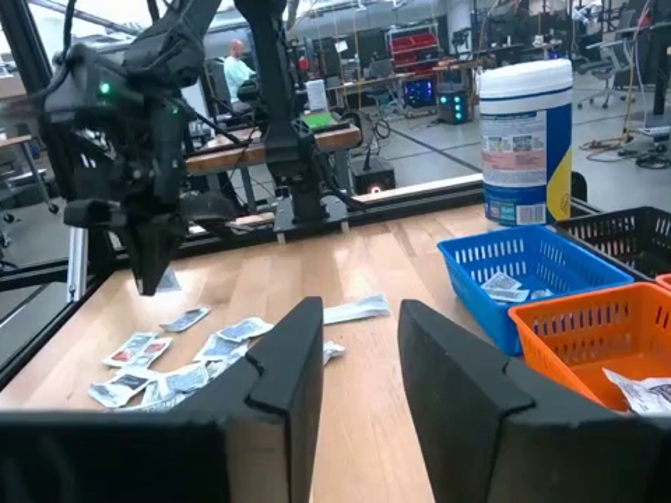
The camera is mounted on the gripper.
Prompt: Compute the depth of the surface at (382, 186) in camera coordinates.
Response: Roughly 2.293 m

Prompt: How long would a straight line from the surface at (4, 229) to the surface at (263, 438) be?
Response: Roughly 4.017 m

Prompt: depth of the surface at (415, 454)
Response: Roughly 0.314 m

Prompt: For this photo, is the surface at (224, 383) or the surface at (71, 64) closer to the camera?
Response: The surface at (224, 383)

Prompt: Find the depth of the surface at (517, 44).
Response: Roughly 4.303 m

